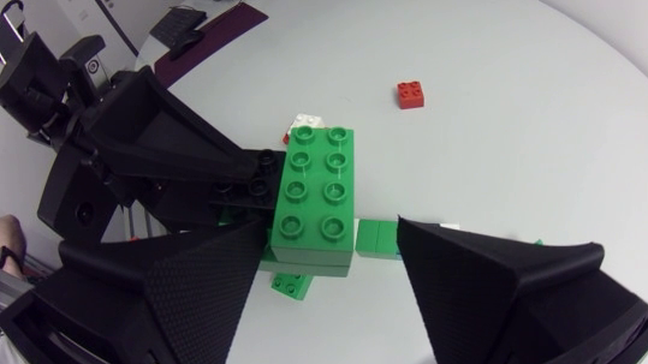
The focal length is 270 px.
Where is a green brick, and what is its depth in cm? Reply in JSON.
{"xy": [313, 230], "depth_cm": 10.1}
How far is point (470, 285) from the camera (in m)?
0.060
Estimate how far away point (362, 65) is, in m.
0.424
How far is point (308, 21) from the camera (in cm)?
55.5
